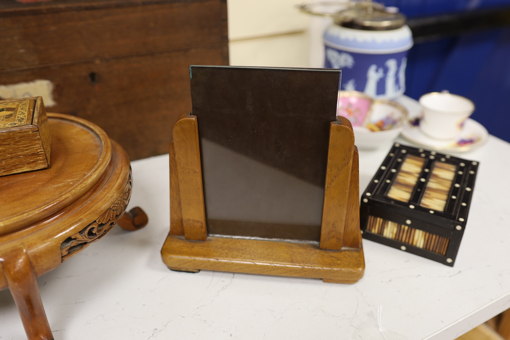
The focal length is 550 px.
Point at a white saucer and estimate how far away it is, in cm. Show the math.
Pixel: (458, 144)
Edges: (402, 135), (487, 138)
Size in the image = sqrt((487 - 402)^2 + (138 - 135)^2) = 85 px
Actual size: about 13.8 cm
Distance from the camera = focal length * actual size / size in the image = 550 * 13.8 / 85 = 89.3 cm
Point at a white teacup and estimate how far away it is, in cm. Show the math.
Pixel: (444, 114)
Edges: (420, 124), (473, 103)
Size in the image = sqrt((473 - 420)^2 + (124 - 103)^2) = 57 px
Actual size: about 9.1 cm
Distance from the camera = focal length * actual size / size in the image = 550 * 9.1 / 57 = 87.8 cm
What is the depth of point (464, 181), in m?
0.689
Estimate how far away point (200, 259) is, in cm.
62.2
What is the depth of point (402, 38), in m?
0.907
